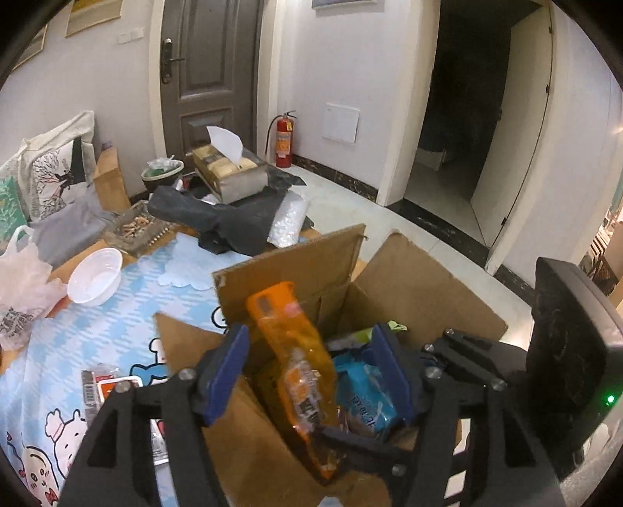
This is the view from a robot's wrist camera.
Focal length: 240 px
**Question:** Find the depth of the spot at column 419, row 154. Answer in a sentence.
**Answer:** It's about 253.3 cm away.

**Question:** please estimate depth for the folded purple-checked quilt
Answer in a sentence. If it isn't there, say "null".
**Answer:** null

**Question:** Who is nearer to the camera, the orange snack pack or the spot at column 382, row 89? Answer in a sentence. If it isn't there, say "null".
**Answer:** The orange snack pack is the nearer one.

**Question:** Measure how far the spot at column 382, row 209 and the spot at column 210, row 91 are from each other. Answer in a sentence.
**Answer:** It's about 167.3 cm.

